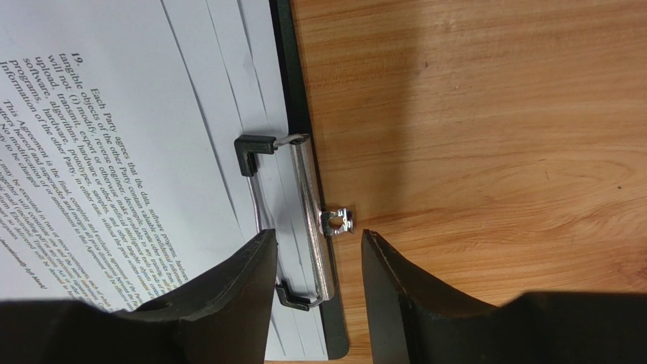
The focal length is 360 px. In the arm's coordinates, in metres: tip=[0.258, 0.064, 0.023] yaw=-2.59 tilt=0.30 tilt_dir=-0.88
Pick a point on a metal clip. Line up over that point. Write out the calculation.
Metal clip: pixel (314, 221)
Going straight down, the gripper lands at: (318, 227)
Offset right in the image: about -0.002 m
Offset up in the image: about 0.003 m
Image right, in the arm's axes = (cos(yaw), sin(yaw)) = (cos(-2.59), sin(-2.59)) = (-0.852, -0.524)
Image up, in the arm's axes = (-sin(yaw), cos(yaw)) = (0.524, -0.852)
Move = offset right * image right + offset up * image up = -0.002 * (-0.852, -0.524) + 0.003 * (0.524, -0.852) = (0.003, -0.002) m
Target = tip + move = (0.258, 0.064) + (0.003, -0.002) = (0.261, 0.062) m
Distance to move = sqrt(0.003^2 + (-0.002)^2) = 0.004 m
Lined up before the move (within 0.02 m)? 0.004 < 0.02, so yes
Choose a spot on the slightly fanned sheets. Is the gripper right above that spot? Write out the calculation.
Slightly fanned sheets: pixel (94, 99)
Going straight down, the gripper lands at: (318, 227)
Offset right in the image: about -0.082 m
Offset up in the image: about 0.055 m
Image right, in the arm's axes = (cos(yaw), sin(yaw)) = (cos(-2.59), sin(-2.59)) = (-0.852, -0.524)
Image up, in the arm's axes = (-sin(yaw), cos(yaw)) = (0.524, -0.852)
Move = offset right * image right + offset up * image up = -0.082 * (-0.852, -0.524) + 0.055 * (0.524, -0.852) = (0.099, -0.004) m
Target = tip + move = (0.258, 0.064) + (0.099, -0.004) = (0.357, 0.060) m
Distance to move = sqrt(0.099^2 + (-0.004)^2) = 0.099 m
Lined up (within 0.02 m)? 0.099 >= 0.02, so no
